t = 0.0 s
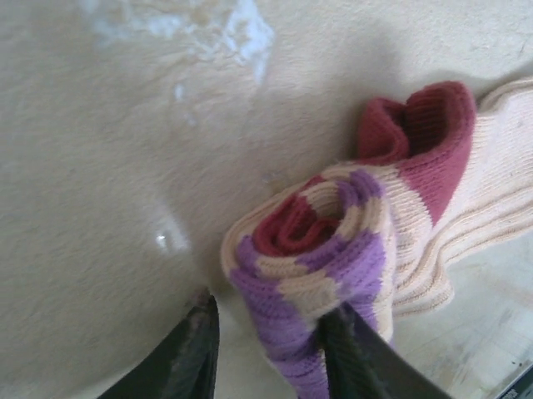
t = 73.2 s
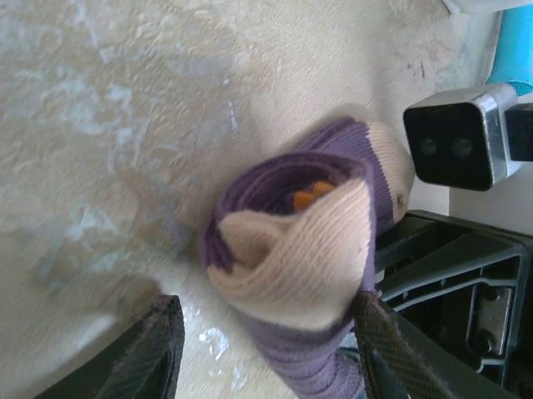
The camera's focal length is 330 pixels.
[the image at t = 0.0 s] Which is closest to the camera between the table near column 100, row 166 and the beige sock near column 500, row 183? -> the table
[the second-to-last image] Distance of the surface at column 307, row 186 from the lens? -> 87mm
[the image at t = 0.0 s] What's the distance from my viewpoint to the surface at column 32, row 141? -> 61mm
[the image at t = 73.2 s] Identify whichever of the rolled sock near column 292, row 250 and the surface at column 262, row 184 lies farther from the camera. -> the surface at column 262, row 184
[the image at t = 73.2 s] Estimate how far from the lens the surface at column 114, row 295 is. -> 86mm
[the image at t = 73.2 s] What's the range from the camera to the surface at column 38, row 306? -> 74mm
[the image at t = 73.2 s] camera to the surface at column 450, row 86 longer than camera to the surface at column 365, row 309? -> yes
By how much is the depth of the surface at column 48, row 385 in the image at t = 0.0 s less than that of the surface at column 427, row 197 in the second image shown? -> 185mm
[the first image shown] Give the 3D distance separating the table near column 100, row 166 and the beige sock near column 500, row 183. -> 170mm
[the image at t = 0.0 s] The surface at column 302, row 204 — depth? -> 84mm
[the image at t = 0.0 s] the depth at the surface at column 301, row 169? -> 98mm
